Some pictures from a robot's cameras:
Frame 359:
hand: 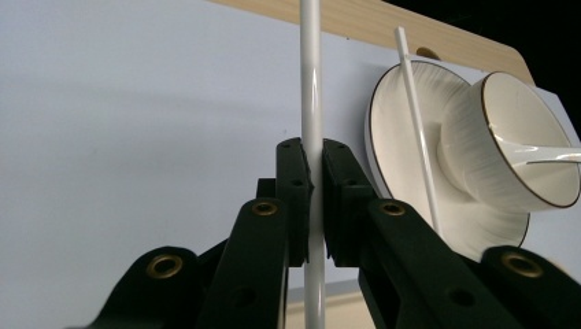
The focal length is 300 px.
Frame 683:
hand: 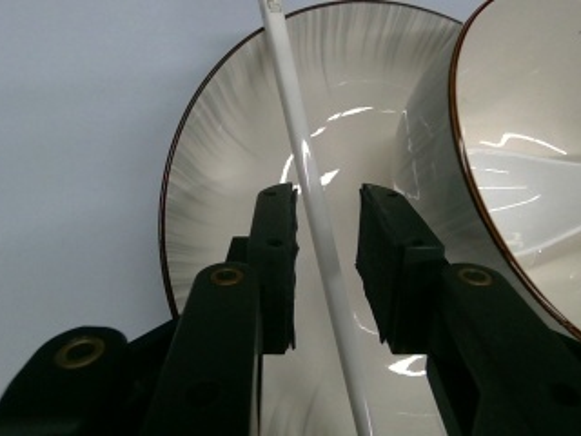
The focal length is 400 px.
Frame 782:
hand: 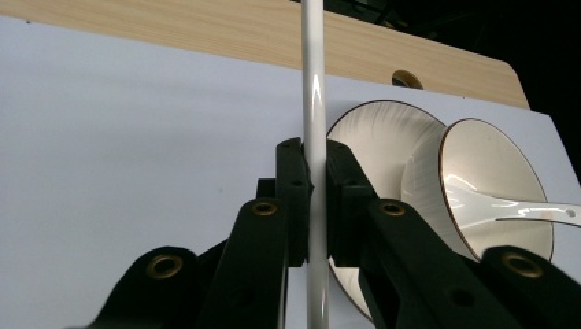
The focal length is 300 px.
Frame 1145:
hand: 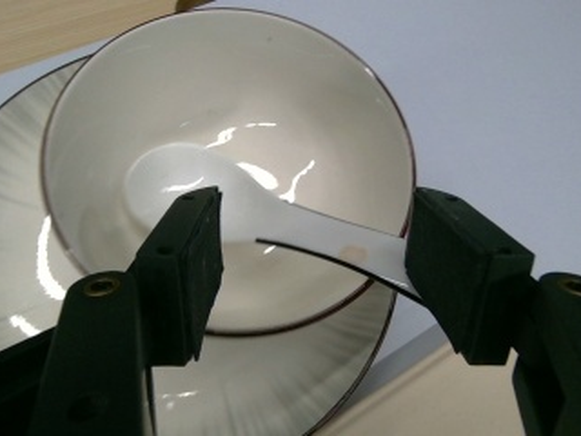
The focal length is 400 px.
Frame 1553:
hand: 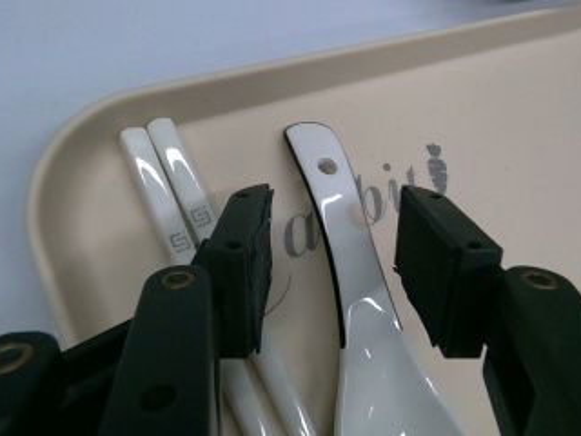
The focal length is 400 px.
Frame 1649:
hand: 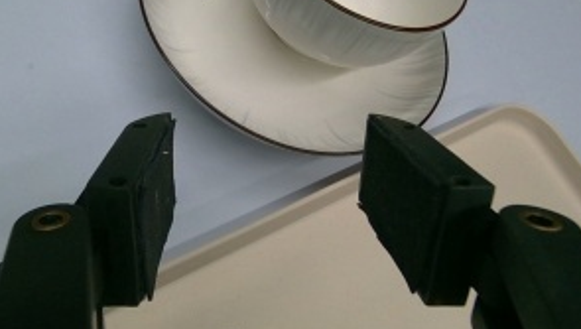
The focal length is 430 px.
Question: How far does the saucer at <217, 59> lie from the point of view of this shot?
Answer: 226 millimetres

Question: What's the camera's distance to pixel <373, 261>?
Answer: 223 millimetres

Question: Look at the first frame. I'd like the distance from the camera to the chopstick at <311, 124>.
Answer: 103 millimetres

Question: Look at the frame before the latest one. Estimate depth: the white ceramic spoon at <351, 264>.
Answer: 117 millimetres

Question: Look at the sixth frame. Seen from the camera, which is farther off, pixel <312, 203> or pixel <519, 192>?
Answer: Pixel <519, 192>

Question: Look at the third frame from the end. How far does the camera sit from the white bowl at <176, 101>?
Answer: 160 millimetres

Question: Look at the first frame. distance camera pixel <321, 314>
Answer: 96 millimetres

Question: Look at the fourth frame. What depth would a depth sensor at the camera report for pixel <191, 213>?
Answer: 90 millimetres

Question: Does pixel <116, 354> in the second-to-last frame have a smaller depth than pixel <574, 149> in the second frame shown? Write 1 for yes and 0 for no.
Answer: 1

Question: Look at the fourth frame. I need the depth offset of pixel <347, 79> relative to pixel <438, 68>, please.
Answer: -92 millimetres

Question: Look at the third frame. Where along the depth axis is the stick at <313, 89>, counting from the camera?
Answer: 100 millimetres

